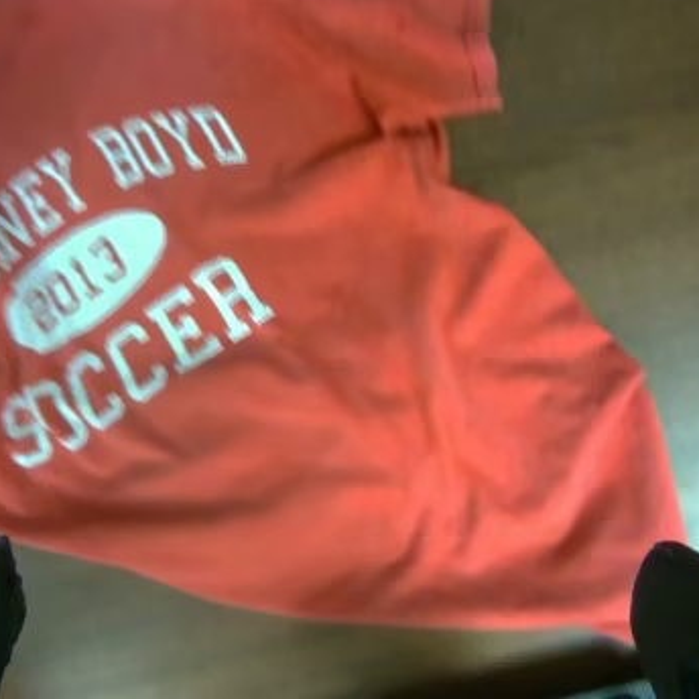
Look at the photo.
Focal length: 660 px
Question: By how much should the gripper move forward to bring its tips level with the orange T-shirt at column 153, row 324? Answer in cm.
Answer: 34 cm

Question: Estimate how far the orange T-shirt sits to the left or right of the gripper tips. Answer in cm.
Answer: left by 12 cm

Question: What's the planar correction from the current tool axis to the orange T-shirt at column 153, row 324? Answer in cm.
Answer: left by 12 cm / down by 11 cm

